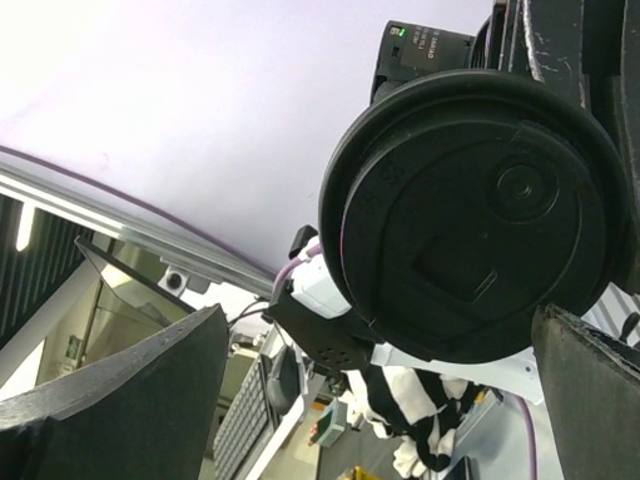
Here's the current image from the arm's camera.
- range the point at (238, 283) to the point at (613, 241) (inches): 31.0
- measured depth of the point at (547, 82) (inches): 6.8
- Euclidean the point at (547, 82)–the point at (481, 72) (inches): 1.9
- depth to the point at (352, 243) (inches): 5.8
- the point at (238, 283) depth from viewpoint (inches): 35.2
